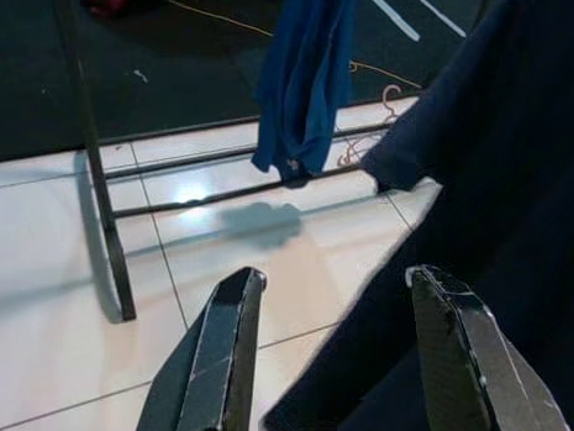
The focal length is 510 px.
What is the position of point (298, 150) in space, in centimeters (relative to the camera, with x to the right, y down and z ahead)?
(2.1, -11.8, 88.7)

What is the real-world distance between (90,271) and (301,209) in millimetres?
450

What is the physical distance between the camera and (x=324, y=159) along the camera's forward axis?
927mm

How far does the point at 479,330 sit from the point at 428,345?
15 mm

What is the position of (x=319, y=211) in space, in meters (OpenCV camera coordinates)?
(0.072, -0.009, 1.105)

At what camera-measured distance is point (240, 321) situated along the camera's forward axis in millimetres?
85

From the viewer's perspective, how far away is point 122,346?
2.798ft

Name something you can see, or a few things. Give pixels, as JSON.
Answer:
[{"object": "navy cloth", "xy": [544, 236]}]

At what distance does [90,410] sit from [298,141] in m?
0.559

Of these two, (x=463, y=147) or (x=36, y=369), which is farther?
(x=36, y=369)

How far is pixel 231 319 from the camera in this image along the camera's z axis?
0.085m

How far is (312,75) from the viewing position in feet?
2.642

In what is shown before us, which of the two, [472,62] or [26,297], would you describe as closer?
[472,62]

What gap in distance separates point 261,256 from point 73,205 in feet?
1.323

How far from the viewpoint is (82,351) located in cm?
84.1

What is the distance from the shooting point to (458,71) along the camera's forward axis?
0.306 meters

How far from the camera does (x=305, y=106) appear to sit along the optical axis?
33.31 inches

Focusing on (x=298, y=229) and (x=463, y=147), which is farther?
(x=298, y=229)
